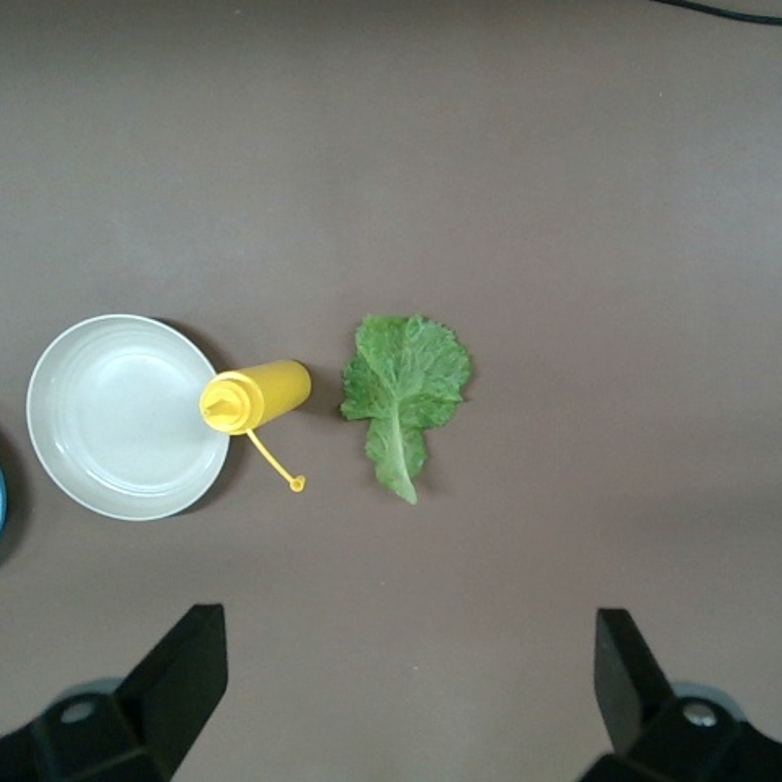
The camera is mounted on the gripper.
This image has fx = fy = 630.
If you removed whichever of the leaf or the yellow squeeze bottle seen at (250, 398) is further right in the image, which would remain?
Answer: The yellow squeeze bottle
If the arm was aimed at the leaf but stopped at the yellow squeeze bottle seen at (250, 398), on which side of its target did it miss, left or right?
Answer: Left
